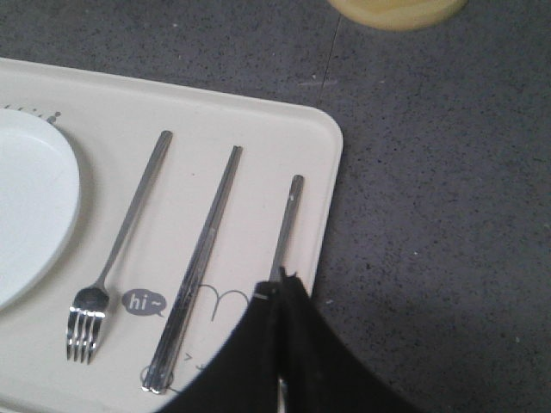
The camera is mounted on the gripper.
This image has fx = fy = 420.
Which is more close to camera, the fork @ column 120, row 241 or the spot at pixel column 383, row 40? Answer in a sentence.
The fork @ column 120, row 241 is nearer.
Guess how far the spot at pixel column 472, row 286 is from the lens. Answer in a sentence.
I'd estimate 289 millimeters.
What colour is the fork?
Silver grey
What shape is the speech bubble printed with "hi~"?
Oval with a small tail
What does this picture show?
A pale tray on a dark speckled surface holds part of a white plate, a fork and other slim metal utensils, with a dark gripper reaching in from the bottom.
